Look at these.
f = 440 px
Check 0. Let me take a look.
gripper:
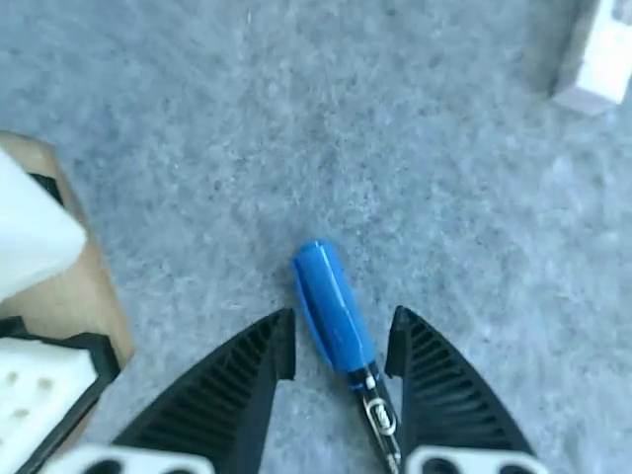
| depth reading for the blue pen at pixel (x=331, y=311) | 148 mm |
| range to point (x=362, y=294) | 159 mm |
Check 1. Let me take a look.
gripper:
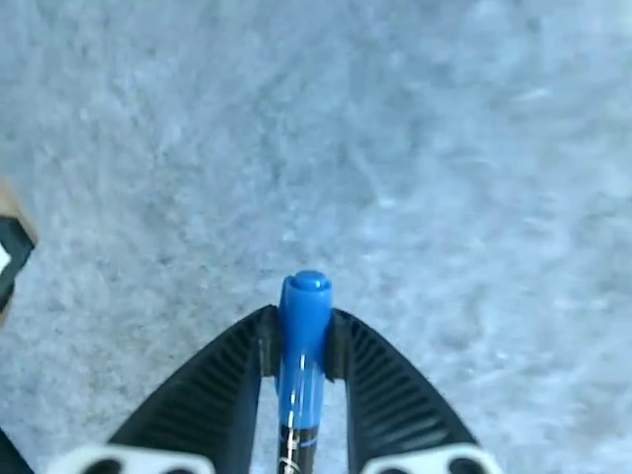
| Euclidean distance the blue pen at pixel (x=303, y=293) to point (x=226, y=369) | 27 mm |
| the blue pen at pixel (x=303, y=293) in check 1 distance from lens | 116 mm |
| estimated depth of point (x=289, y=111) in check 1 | 131 mm |
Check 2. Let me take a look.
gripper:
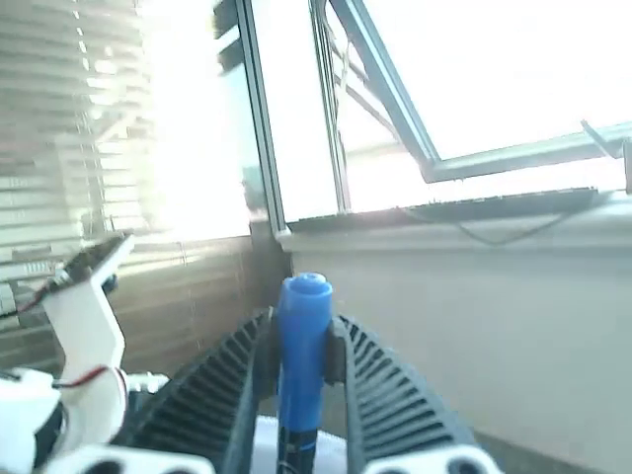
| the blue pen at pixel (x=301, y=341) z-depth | 120 mm |
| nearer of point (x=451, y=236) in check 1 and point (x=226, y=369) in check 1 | point (x=226, y=369) in check 1 |
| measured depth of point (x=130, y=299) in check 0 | 155 mm |
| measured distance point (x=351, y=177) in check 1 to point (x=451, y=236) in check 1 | 38 mm |
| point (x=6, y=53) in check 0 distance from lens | 157 mm |
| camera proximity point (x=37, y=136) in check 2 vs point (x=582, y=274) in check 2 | point (x=582, y=274) in check 2 |
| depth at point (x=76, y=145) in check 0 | 157 mm |
